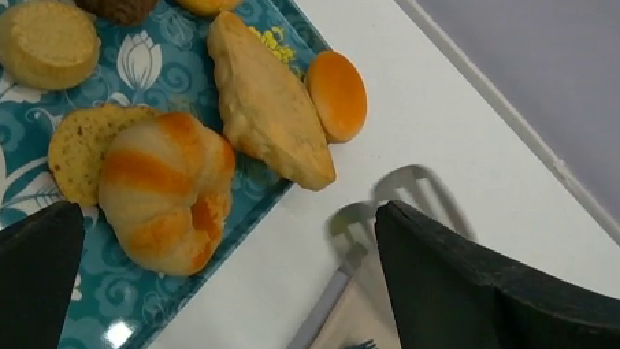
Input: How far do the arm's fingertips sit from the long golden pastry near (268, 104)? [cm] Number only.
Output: 25.0
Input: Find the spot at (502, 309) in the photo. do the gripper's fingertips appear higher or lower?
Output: higher
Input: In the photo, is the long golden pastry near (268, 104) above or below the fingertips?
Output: above
